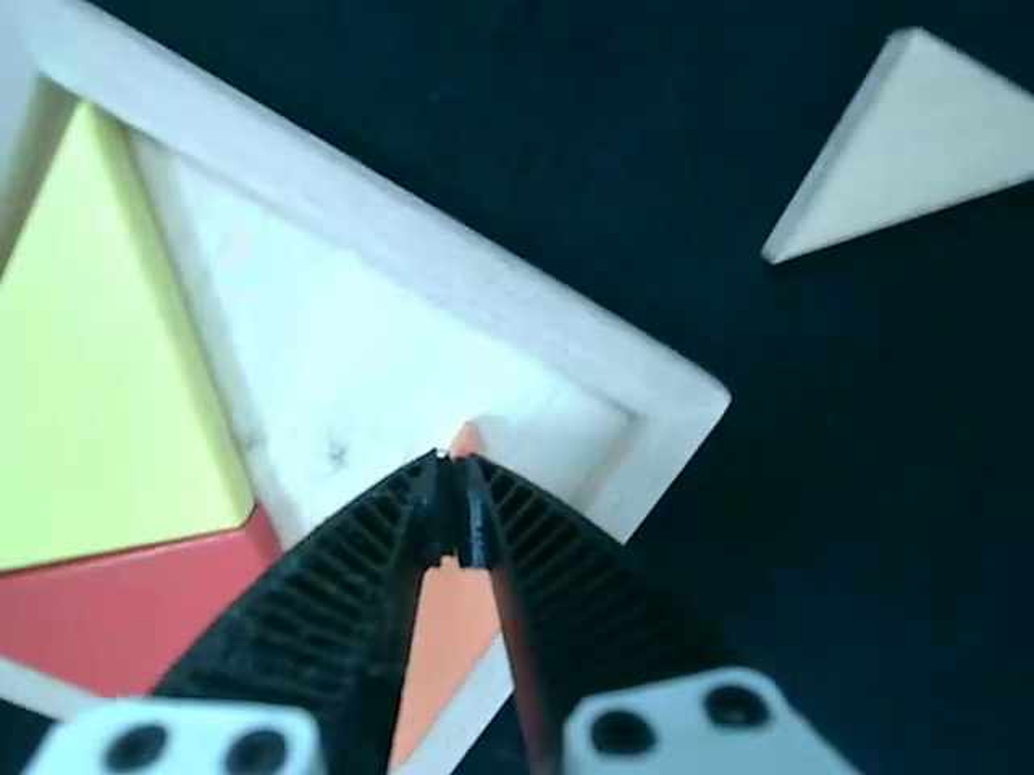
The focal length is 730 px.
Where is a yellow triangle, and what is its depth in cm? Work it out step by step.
Position in the image: (120, 459)
Opposite edges: (55, 156), (128, 547)
Apparent span = sqrt((128 - 55)^2 + (547 - 156)^2) = 398 px
Actual span ≈ 6.7 cm
Distance = focal length * actual span / apparent span = 730 * 6.7 / 398 = 12.3 cm
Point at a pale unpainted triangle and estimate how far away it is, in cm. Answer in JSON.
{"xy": [934, 133], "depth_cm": 10.8}
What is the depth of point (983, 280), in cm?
12.2
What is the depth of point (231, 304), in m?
0.12
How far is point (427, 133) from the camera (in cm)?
11.2
